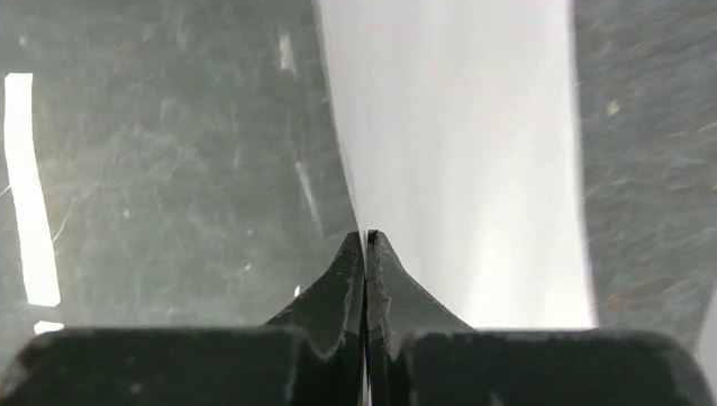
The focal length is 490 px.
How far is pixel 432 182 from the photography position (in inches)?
12.87

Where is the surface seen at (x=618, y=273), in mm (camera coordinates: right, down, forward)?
(209, 57, 384)

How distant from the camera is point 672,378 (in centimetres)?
3.2

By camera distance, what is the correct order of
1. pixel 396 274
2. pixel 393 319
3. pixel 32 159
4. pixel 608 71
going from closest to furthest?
pixel 393 319 < pixel 396 274 < pixel 32 159 < pixel 608 71

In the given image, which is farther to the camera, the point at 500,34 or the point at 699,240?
the point at 699,240

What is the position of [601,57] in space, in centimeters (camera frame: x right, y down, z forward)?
(16.9, -10.0, 32.7)

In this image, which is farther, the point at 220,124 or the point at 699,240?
the point at 699,240

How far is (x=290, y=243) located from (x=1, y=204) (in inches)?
6.50

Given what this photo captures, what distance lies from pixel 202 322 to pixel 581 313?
28.8 centimetres

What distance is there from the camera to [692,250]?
39.4 centimetres

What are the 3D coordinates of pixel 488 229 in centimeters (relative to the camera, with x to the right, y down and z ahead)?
(9.3, 1.9, 34.6)

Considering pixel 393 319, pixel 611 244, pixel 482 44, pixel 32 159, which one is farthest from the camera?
pixel 611 244

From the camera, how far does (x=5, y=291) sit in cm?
29.3

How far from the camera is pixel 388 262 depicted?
4.50 inches

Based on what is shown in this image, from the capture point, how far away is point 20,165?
275 millimetres

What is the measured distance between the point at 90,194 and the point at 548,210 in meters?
0.304

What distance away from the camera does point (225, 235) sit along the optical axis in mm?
310

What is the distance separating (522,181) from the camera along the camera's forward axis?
0.341 metres

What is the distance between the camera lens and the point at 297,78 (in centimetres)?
29.1

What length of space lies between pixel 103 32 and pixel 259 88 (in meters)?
0.087

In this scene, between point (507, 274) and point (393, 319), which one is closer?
point (393, 319)

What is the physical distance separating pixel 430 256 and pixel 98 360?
31.8 cm

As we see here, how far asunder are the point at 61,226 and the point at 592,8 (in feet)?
1.190
